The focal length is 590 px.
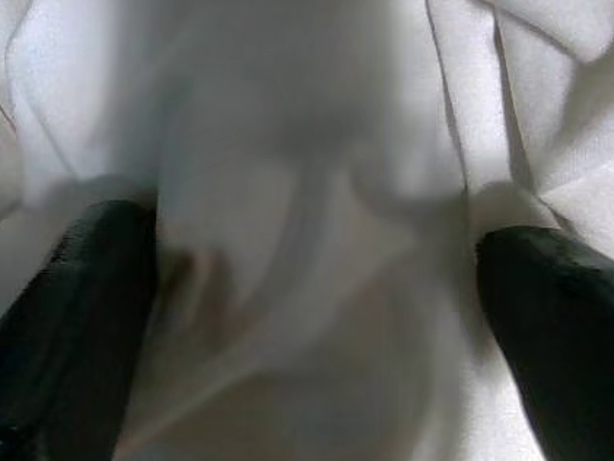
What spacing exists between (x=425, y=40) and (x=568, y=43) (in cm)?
2.0

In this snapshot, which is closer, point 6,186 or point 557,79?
point 557,79

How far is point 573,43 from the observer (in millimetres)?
84

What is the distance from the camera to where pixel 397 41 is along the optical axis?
89mm

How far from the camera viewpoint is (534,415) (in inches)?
3.41

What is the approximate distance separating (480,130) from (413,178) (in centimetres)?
1.3

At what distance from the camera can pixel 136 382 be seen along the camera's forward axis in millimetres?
94

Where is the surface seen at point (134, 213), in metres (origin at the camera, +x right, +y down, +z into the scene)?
(-0.027, -0.003, 0.090)

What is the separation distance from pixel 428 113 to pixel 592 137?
0.94 inches

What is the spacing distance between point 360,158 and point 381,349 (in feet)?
0.101

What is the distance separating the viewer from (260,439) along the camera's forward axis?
3.69 inches

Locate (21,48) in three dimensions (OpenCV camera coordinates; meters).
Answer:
(-0.049, -0.031, 0.095)

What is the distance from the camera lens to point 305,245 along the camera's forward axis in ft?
0.301

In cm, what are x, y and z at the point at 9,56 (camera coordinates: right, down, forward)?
(-5.1, -3.0, 9.6)

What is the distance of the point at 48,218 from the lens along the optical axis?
0.104 m

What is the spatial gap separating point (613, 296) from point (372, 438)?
42 millimetres

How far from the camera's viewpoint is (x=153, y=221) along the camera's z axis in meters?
0.093

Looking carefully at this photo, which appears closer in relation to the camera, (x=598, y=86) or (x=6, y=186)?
(x=598, y=86)

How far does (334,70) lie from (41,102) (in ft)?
0.165

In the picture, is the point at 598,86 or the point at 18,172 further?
the point at 18,172

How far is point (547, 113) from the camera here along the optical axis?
0.090 m
